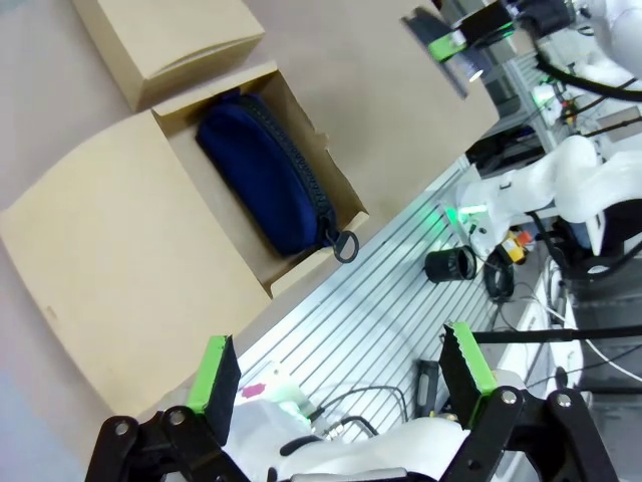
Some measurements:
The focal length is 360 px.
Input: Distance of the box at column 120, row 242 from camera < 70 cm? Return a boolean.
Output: true
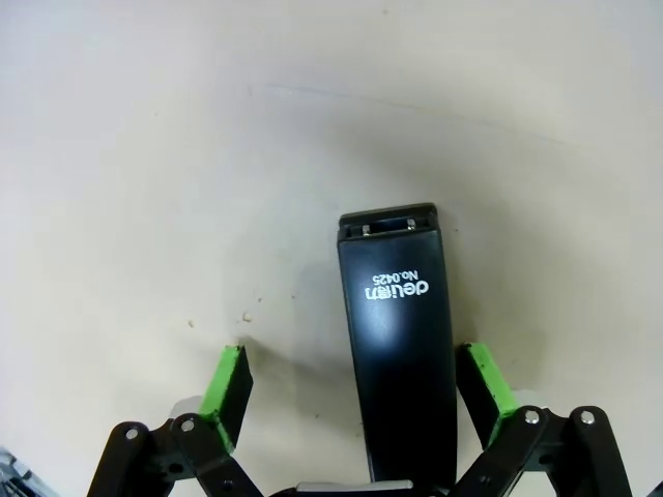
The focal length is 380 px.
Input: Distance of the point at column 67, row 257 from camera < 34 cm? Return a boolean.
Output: true
